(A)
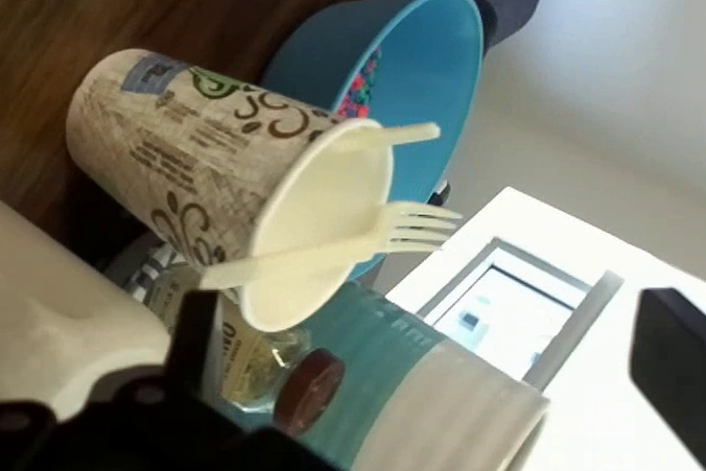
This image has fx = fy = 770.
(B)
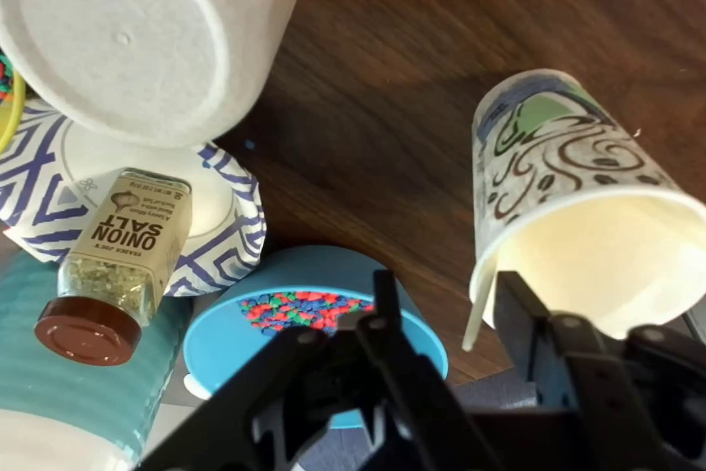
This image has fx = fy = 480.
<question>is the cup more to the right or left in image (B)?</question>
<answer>right</answer>
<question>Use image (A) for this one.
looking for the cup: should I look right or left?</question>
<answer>left</answer>
